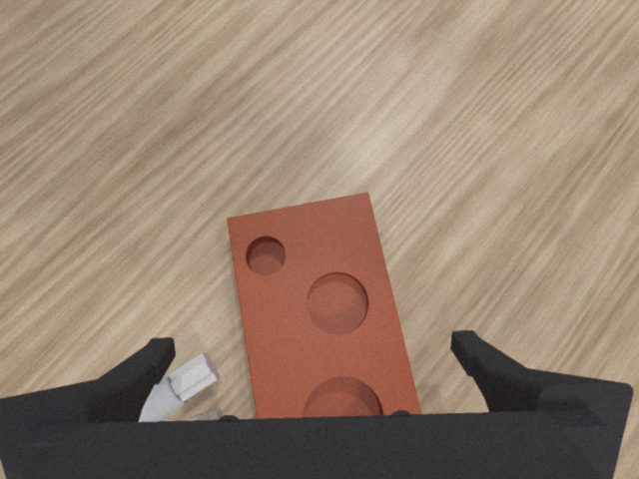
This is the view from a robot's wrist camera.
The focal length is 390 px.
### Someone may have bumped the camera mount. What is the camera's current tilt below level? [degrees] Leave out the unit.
76

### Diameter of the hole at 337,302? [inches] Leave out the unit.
1

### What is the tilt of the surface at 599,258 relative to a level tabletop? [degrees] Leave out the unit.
0

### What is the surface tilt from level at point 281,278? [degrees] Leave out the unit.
0

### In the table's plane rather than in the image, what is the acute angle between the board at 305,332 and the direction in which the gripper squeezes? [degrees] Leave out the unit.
80

